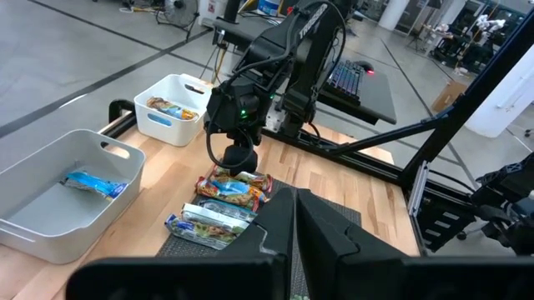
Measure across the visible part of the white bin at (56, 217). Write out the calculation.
Real size ≈ 21.5 cm
Edge pixels: (41, 257), (89, 130)
Apparent size = √((89 − 41)² + (257 − 130)²) = 136 px
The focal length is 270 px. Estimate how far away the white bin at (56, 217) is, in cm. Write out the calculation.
Distance from the camera = focal length × real size / apparent size = 270 × 21.5 / 136 = 42.7 cm
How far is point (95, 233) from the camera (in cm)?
39.5
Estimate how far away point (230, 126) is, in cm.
42.7
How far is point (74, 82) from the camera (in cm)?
211.9
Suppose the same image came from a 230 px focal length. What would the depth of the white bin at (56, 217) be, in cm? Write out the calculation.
Distance from the camera = focal length × real size / apparent size = 230 × 21.5 / 136 = 36.4 cm
